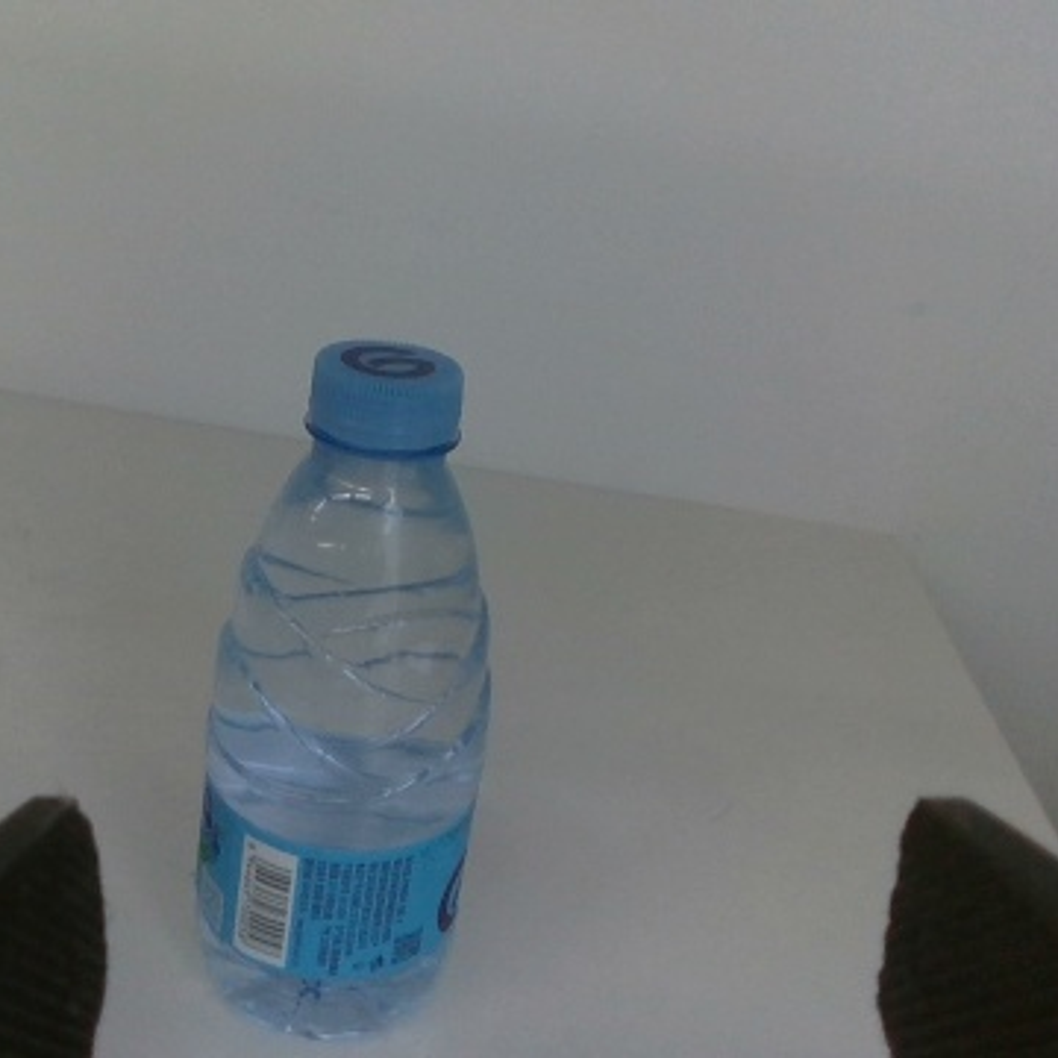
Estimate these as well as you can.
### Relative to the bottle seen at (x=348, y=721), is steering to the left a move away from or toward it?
toward

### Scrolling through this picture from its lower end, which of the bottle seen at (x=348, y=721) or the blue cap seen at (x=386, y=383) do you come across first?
the bottle

